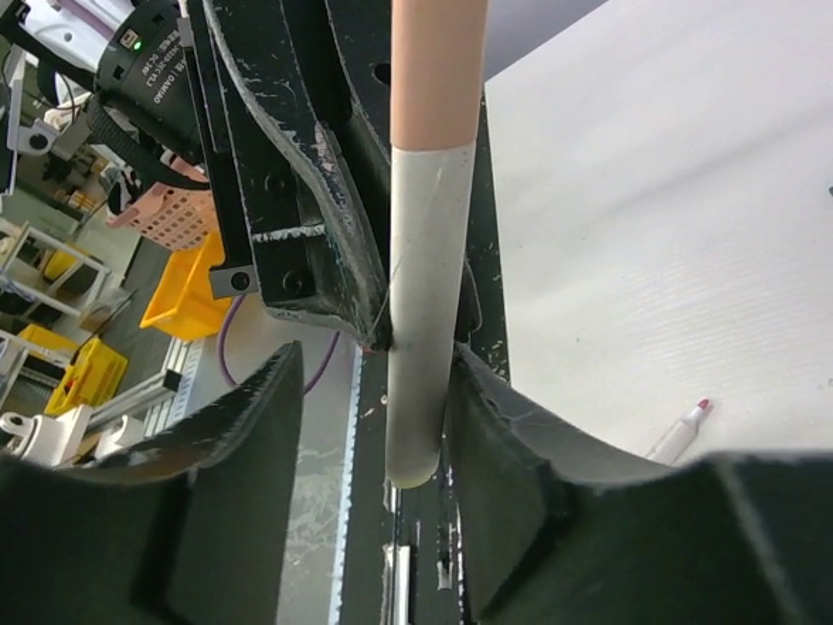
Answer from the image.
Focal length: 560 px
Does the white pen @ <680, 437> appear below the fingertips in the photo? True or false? true
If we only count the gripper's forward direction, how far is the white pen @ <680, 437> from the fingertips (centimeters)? 5.3 centimetres
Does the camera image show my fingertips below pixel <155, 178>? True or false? true
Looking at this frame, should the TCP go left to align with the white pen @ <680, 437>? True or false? false
